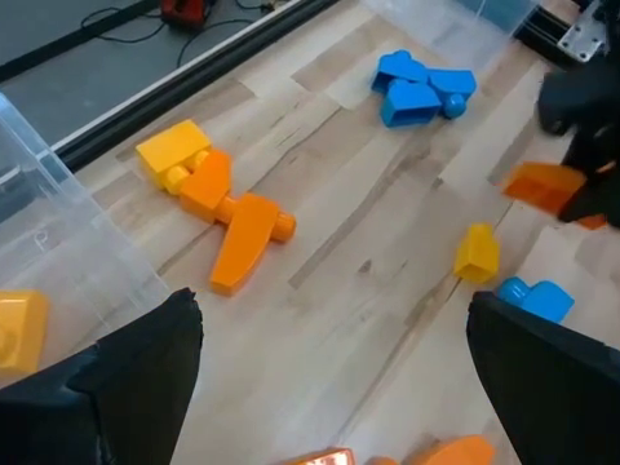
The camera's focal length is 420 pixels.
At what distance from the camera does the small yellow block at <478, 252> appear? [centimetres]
41.6
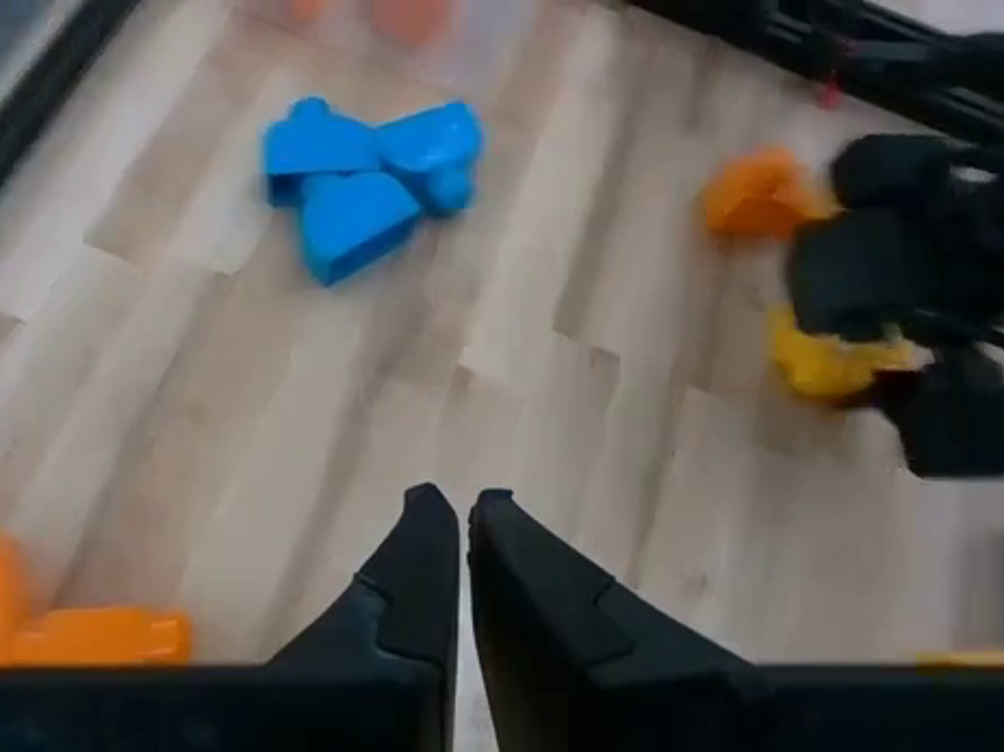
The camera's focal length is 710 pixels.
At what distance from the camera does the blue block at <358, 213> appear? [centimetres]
38.3
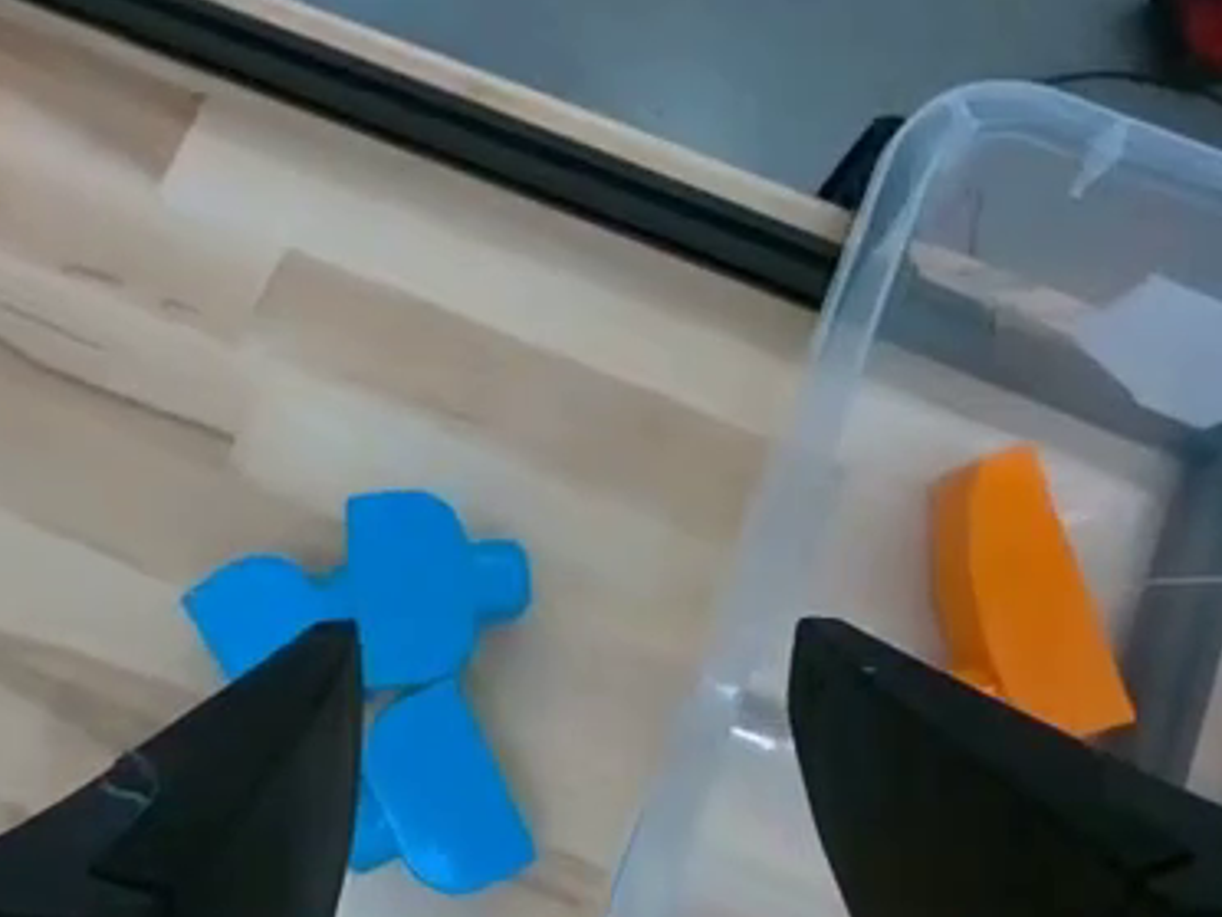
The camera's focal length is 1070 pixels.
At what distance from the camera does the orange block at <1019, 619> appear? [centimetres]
34.9
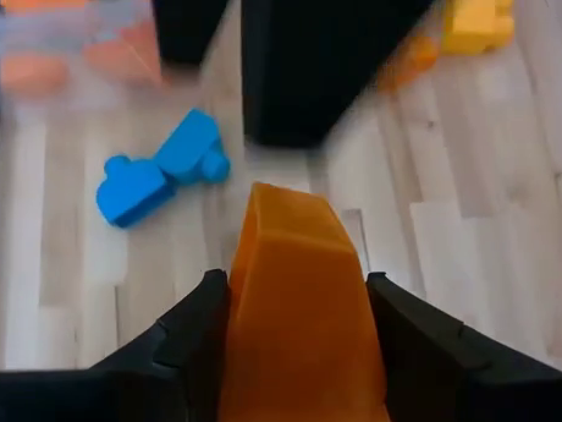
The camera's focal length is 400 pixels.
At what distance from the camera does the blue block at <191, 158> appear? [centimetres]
35.5
